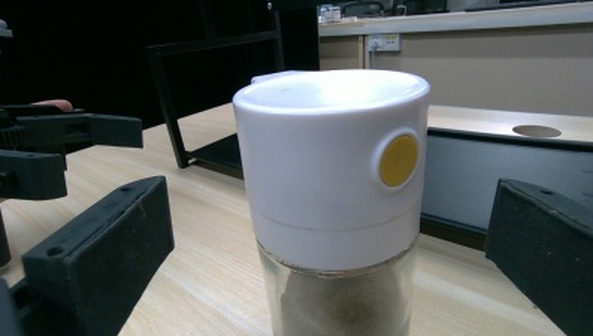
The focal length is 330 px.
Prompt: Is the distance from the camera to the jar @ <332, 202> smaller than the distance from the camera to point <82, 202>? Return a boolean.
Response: true

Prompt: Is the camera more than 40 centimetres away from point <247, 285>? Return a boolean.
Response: false

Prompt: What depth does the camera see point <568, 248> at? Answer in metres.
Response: 0.068 metres

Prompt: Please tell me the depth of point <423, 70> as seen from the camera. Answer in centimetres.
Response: 160.0 centimetres

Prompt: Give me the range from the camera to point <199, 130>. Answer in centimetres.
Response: 56.8 centimetres

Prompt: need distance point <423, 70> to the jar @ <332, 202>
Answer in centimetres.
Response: 170.3 centimetres

